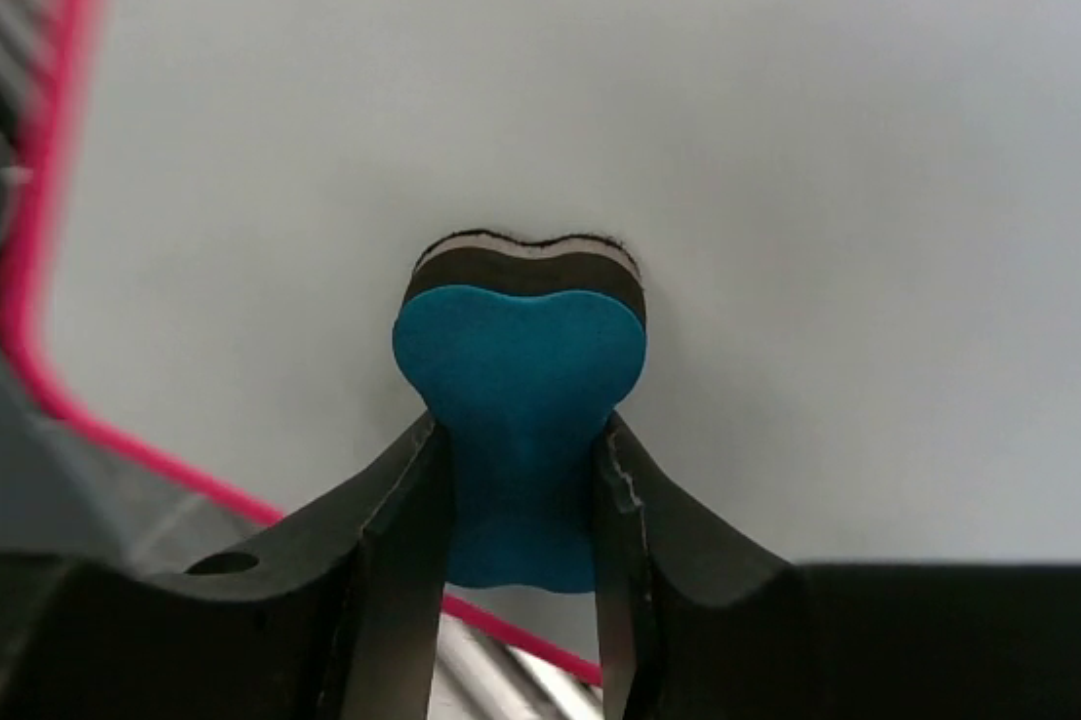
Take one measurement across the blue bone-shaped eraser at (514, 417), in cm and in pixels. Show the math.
Physical size ≈ 6.4 cm
Endpoints: (505, 586), (525, 241)
Size in the image = √((525 - 505)² + (586 - 241)²) = 346 px
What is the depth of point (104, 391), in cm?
16.0
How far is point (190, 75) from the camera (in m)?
0.13
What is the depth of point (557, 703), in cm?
26.4
